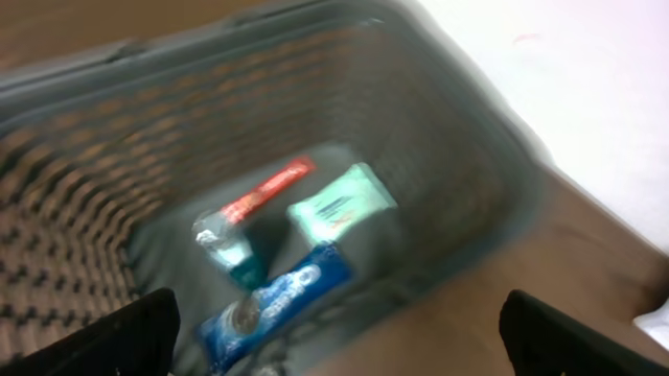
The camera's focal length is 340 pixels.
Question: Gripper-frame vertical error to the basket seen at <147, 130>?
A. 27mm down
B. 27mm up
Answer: A. 27mm down

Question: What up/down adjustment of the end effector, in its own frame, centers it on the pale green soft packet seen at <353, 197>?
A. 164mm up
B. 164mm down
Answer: B. 164mm down

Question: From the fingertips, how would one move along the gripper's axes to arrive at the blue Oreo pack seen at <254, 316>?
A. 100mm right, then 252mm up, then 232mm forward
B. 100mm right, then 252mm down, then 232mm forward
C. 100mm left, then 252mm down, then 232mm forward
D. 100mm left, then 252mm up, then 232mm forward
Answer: C. 100mm left, then 252mm down, then 232mm forward

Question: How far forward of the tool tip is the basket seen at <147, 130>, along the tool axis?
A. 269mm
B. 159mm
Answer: A. 269mm

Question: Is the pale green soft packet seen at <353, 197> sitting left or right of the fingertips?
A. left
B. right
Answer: B. right

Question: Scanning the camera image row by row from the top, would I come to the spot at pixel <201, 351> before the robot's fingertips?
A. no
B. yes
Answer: A. no

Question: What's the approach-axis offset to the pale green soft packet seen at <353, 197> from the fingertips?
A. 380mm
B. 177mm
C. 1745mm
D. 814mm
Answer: A. 380mm

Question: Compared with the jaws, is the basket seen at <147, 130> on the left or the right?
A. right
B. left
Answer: B. left

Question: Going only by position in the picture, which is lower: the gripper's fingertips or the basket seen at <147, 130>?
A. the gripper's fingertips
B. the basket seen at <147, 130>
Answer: A. the gripper's fingertips

